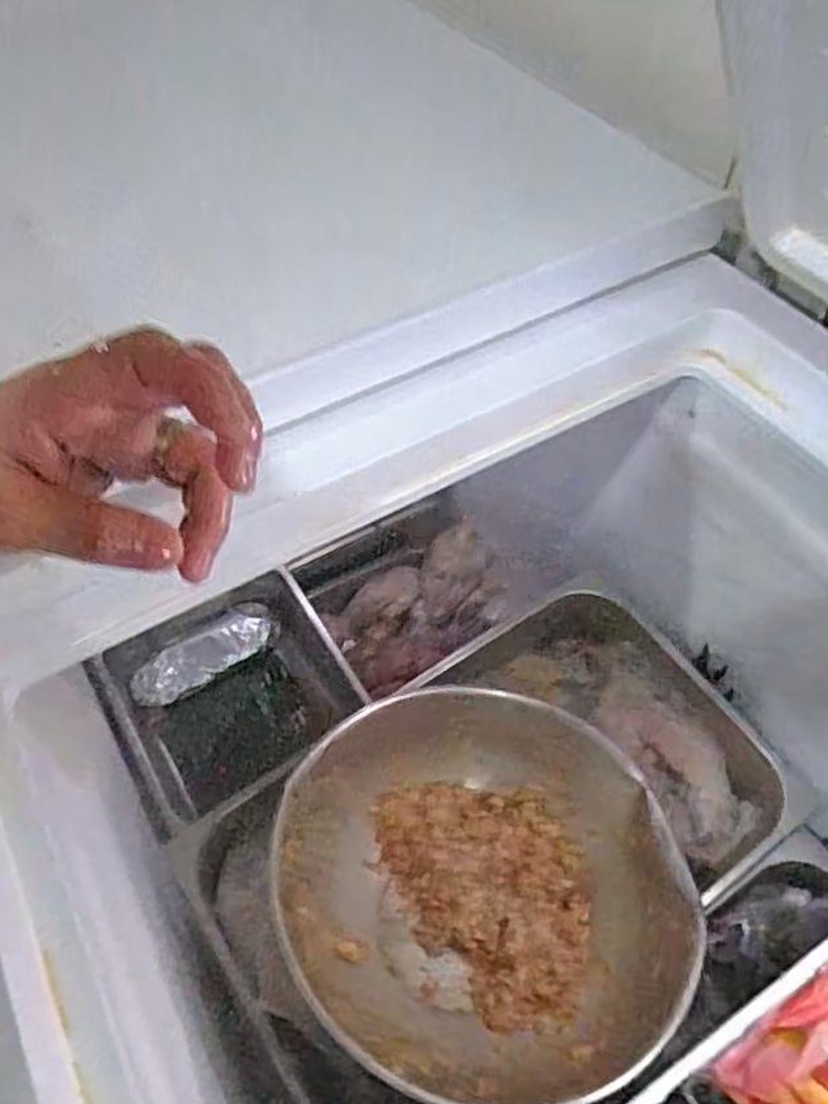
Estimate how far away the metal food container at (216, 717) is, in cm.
102.6
